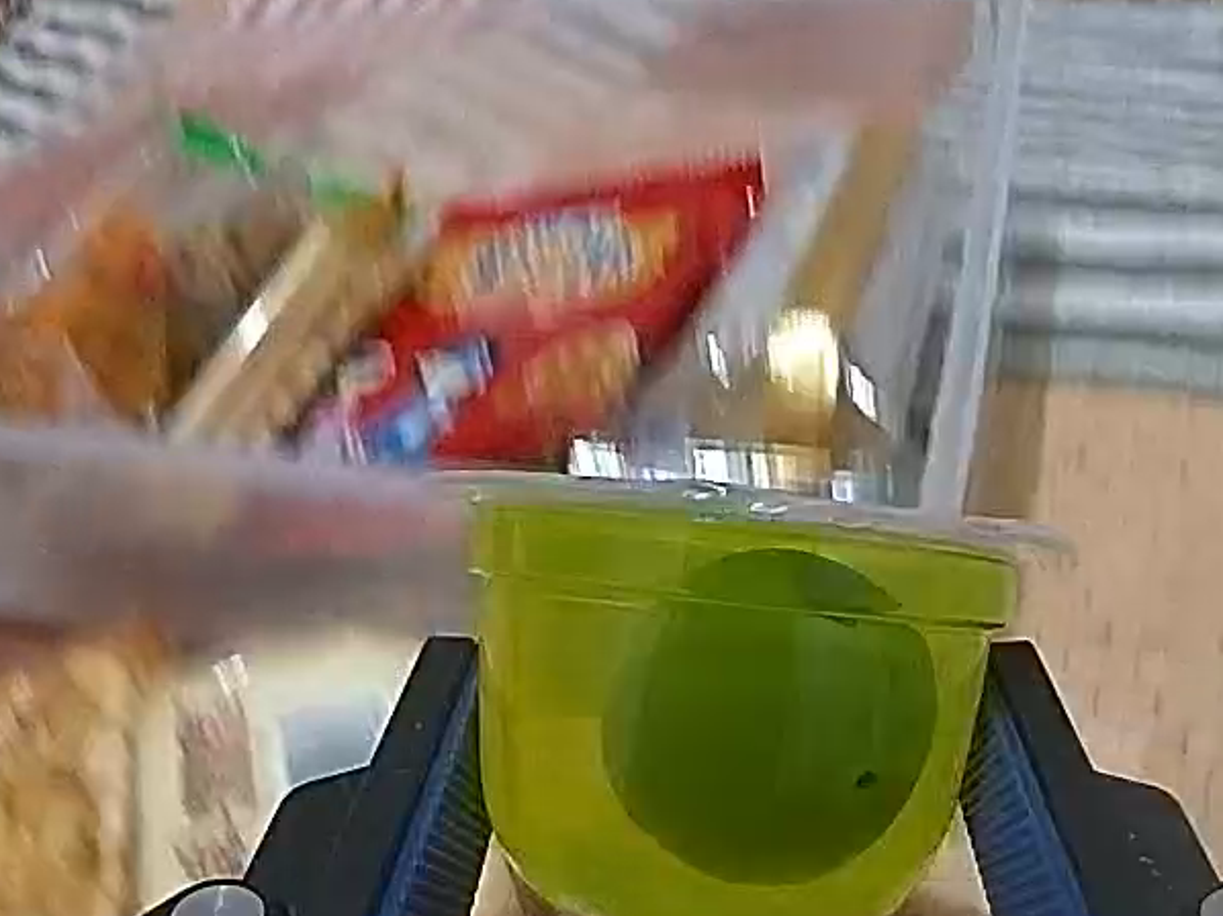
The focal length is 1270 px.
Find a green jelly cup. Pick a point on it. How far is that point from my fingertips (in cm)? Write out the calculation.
Where the fingertips would meet: pixel (726, 722), depth ≈ 12.9 cm
Green jelly cup: pixel (757, 726), depth ≈ 9.7 cm
Forward = object depth − fingertip depth = 9.7 − 12.9 = -3.2 cm
Right of the fingertips ≈ 0.2 cm
Down from the fingertips ≈ -0.9 cm
Total distance = √(forward² + right² + down²) = √((-3.2)² + 0.2² + (-0.9)²) = 3.3 cm
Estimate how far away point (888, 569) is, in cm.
9.6
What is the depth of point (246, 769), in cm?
17.8
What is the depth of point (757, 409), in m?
0.199
